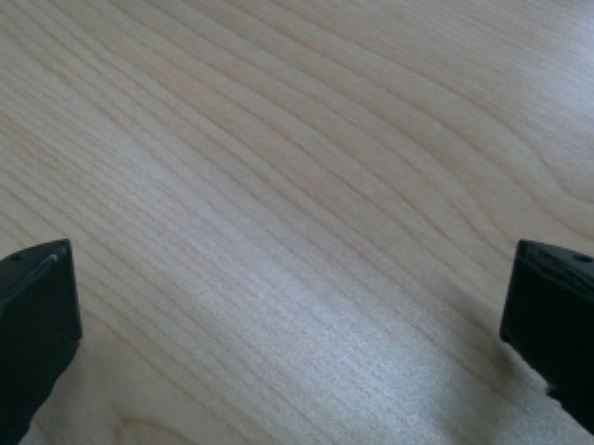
What is the true 3D distance from the spot at pixel [400, 331] to the spot at pixel [73, 87]? (Unit: centimetres) Number only.
Answer: 12.4
Is the spot at pixel [400, 331] at less than 5 centimetres from the camera?
Answer: no
How far from the camera would you say the spot at pixel [73, 87] is? (Unit: centimetres) Number only.
Answer: 13.6
Pick the farther one: the spot at pixel [7, 83] or the spot at pixel [548, 23].
Answer: spot at pixel [548, 23]
Checking: how far is the spot at pixel [358, 207] from my camera right now? (Unit: centimetres) Number only.
Answer: 12.1
Depth estimate for the spot at pixel [247, 155], please. (Unit: centimetres) Number only.
Answer: 12.7
Where along the depth axis is the spot at pixel [199, 175], counting from the camera? (Unit: centimetres) Number only.
Answer: 12.2
How much is the distance from the spot at pixel [358, 207] to the spot at pixel [247, 155]? (Unit: centimetres) Number only.
Answer: 3.5
